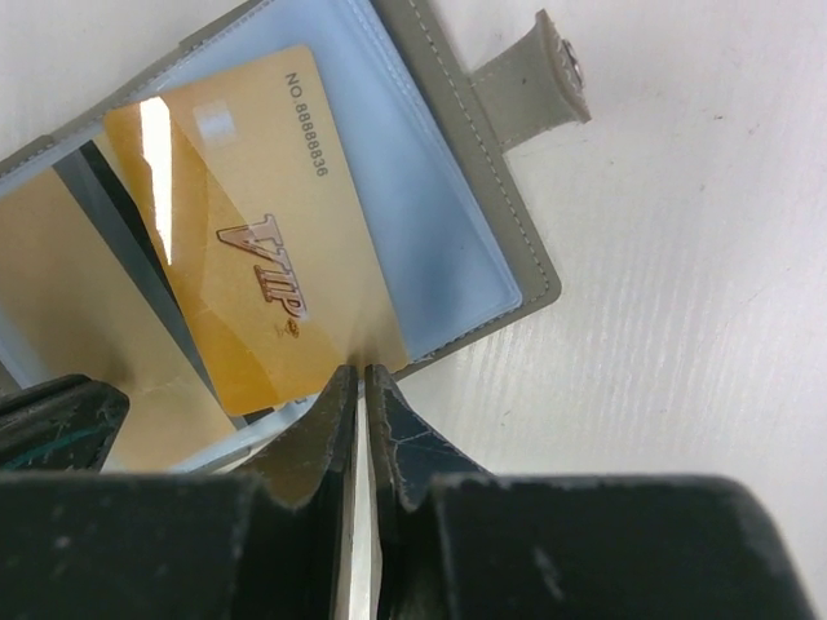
Does the hand's line of travel pass the gold credit card near <225, 155> at a distance of 20 millimeters or less?
No
How far off are the gripper fingertips from the tan card near <35, 252>? A rough figure will do.
93 millimeters
Along the direction of approach, how far does the gold credit card near <225, 155> lie ahead of the tips? A rough figure will do.
37 millimeters
